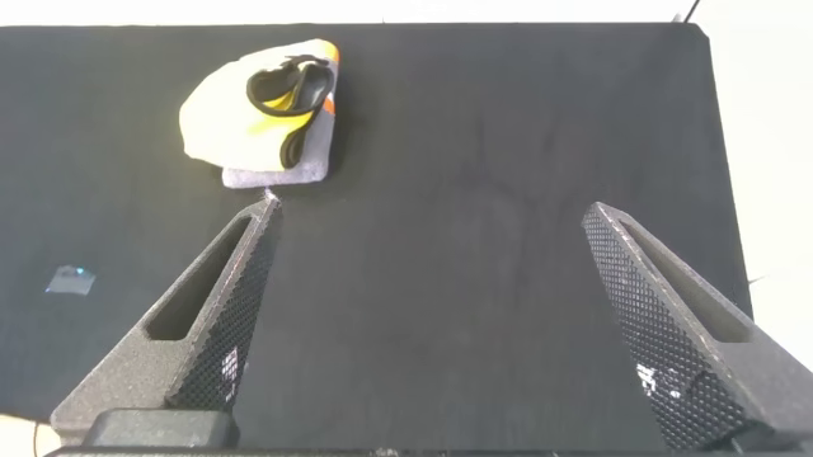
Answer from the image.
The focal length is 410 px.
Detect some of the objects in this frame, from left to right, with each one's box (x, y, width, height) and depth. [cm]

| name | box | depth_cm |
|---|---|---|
| small clear plastic piece | [44, 265, 51, 31] | 52.0 |
| folded yellow white cloth | [179, 39, 160, 148] | 44.7 |

